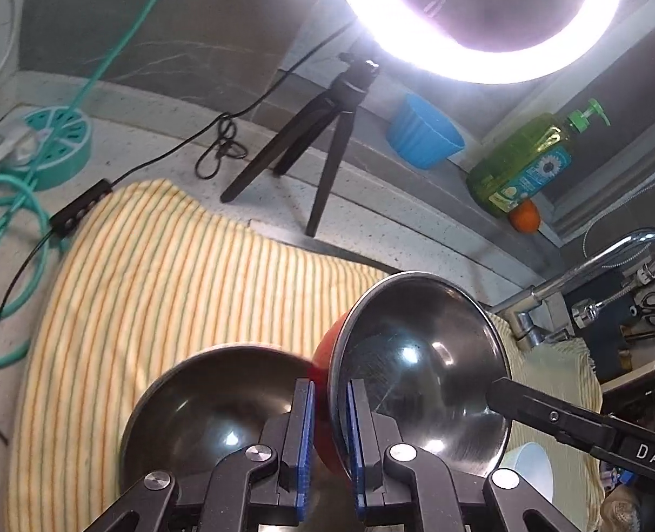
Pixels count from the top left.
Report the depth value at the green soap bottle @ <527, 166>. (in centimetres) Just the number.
43.5
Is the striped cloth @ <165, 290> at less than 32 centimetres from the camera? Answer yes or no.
Yes
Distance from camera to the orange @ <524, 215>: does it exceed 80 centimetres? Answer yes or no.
No
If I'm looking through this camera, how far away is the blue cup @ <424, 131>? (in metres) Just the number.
0.401
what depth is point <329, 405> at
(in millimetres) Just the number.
108
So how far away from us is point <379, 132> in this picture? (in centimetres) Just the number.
45.8
